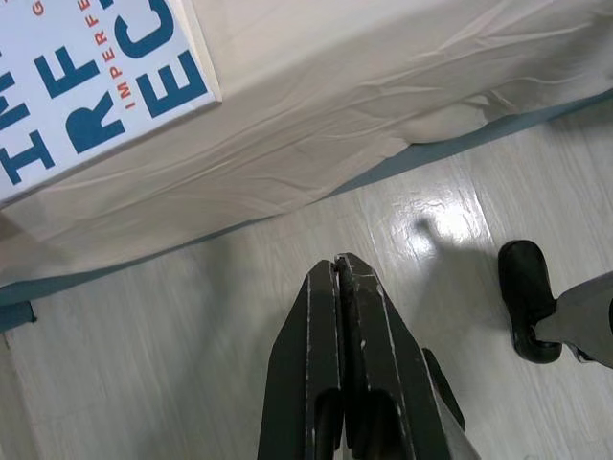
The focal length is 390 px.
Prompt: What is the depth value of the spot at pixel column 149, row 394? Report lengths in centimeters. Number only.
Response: 69.6

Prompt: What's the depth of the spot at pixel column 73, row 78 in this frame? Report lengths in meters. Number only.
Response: 0.245

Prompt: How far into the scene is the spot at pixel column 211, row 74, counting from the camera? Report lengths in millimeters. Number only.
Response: 242

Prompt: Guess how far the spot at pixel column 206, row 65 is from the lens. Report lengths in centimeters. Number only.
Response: 23.9

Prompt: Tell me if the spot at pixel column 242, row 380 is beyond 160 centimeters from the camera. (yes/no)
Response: No

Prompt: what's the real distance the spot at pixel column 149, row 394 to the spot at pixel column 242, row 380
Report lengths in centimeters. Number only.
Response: 17.6

